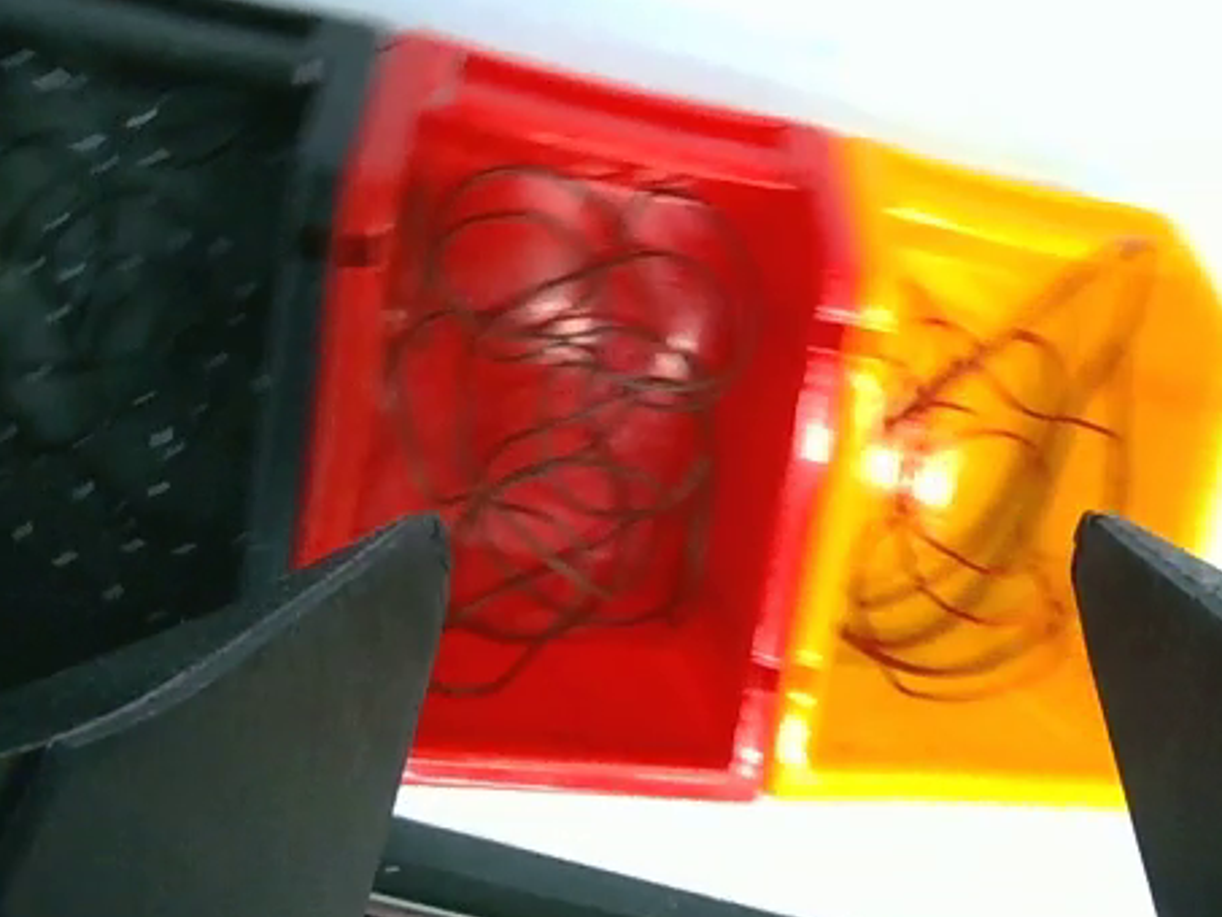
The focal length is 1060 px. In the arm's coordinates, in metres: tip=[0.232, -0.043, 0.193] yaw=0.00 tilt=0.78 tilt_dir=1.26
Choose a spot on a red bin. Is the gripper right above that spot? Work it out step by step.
Red bin: at (592, 289)
Where the gripper would land: (596, 390)
Error right in the image ≈ -0.001 m
Error up in the image ≈ 0.029 m
Image right, in the arm's axes = (cos(yaw), sin(yaw)) = (cos(0.00), sin(0.00)) = (1.000, 0.000)
Image up, in the arm's axes = (-sin(yaw), cos(yaw)) = (0.000, 1.000)
Move = error right · image right + error up · image up = -0.001 · (1.000, 0.000) + 0.029 · (0.000, 1.000) = (-0.001, 0.029) m
Target = tip + move = (0.232, -0.043) + (-0.001, 0.029) = (0.231, -0.014) m
Distance to move = √((-0.001)² + 0.029²) = 0.029 m
Lined up (within 0.02 m)? 0.029 ≥ 0.02, so no
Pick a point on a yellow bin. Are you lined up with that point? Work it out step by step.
Yellow bin: at (1048, 354)
Where the gripper would land: (596, 390)
Error right in the image ≈ 0.150 m
Error up in the image ≈ 0.006 m
Image right, in the arm's axes = (cos(yaw), sin(yaw)) = (cos(0.00), sin(0.00)) = (1.000, 0.000)
Image up, in the arm's axes = (-sin(yaw), cos(yaw)) = (0.000, 1.000)
Move = error right · image right + error up · image up = 0.150 · (1.000, 0.000) + 0.006 · (0.000, 1.000) = (0.150, 0.006) m
Target = tip + move = (0.232, -0.043) + (0.150, 0.006) = (0.382, -0.037) m
Distance to move = √(0.150² + 0.006²) = 0.150 m
Lined up (within 0.02 m)? 0.150 ≥ 0.02, so no
